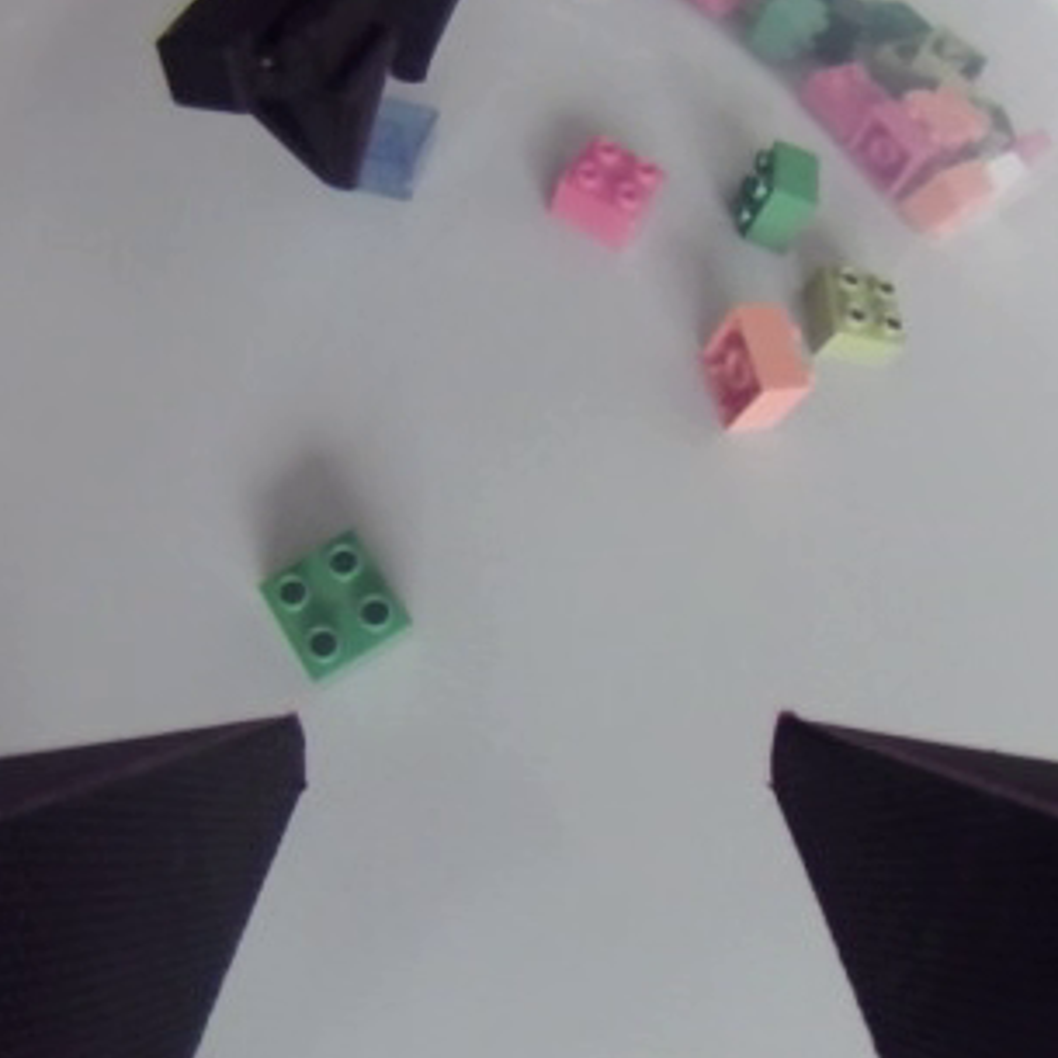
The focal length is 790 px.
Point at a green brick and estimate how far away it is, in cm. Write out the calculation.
Position in the image: (327, 594)
Edges: (284, 636), (382, 576)
Size in pixels = √((382 - 284)² + (636 - 576)²) = 115 px
Actual size ≈ 3.1 cm
Distance = focal length · actual size / size in pixels = 790 · 3.1 / 115 = 21.3 cm
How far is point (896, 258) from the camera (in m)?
0.306
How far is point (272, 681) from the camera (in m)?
0.214
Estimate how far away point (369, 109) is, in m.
0.194
